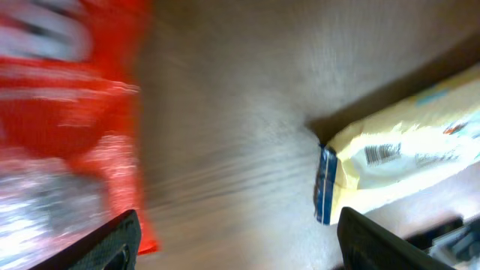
lateral offset of the red bag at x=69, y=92 from the gripper fingers? I need it in cm. Return JSON. Count right as positive.
=> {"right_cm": -7.3}
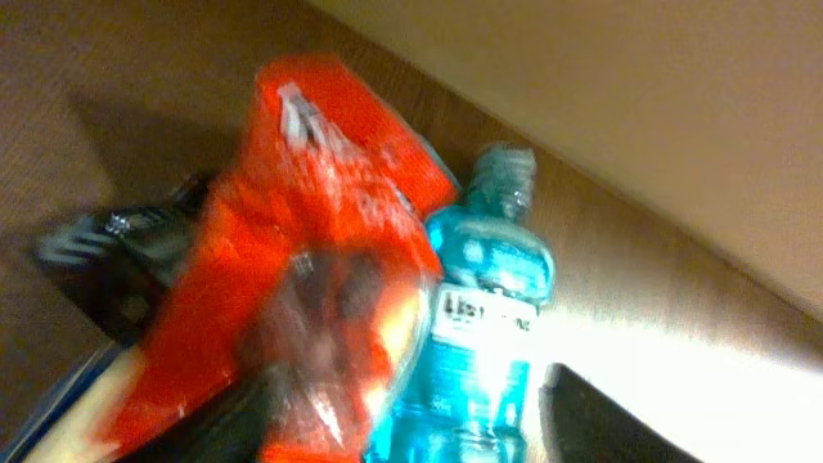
lateral offset of the blue bottle from the gripper fingers? I need it in cm. Return JSON. Use signs: + is right.
=> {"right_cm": 2.0}
